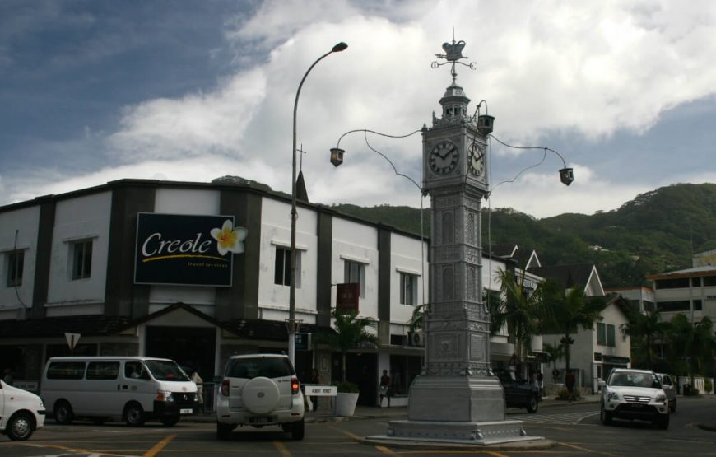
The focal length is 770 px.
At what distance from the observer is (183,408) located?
74.5 feet

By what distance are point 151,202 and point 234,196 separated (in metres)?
3.32

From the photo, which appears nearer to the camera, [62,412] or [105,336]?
[62,412]

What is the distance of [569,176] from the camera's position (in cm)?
2131

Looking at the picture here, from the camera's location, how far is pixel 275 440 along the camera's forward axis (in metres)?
17.1

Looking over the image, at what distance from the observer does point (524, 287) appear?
49344 mm

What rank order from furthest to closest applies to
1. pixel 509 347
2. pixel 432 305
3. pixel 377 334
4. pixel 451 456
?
1. pixel 509 347
2. pixel 377 334
3. pixel 432 305
4. pixel 451 456

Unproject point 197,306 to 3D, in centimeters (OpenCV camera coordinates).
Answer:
(-638, 310, 3066)

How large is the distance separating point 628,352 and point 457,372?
60.5 metres

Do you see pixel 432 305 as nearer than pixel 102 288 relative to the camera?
Yes

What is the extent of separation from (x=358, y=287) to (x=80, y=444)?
63.5ft

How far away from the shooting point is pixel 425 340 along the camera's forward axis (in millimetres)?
17391

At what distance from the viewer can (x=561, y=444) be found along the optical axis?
55.8ft

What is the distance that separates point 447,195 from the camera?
1795 centimetres

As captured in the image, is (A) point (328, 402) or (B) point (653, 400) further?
(A) point (328, 402)

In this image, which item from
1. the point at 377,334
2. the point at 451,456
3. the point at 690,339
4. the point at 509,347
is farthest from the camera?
the point at 690,339

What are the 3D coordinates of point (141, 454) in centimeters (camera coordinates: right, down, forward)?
(-379, 394, 1352)

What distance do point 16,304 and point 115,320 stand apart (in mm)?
7525

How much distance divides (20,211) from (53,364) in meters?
14.0

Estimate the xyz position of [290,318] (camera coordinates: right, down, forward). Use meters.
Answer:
(-2.20, 2.94, 25.39)

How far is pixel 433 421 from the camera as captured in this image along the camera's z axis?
16.5 metres

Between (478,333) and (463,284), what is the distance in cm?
115

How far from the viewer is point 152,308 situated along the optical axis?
99.3ft
